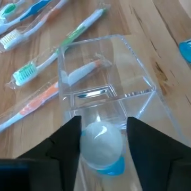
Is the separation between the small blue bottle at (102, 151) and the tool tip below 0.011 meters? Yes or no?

No

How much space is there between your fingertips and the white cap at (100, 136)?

Around 2.4 centimeters

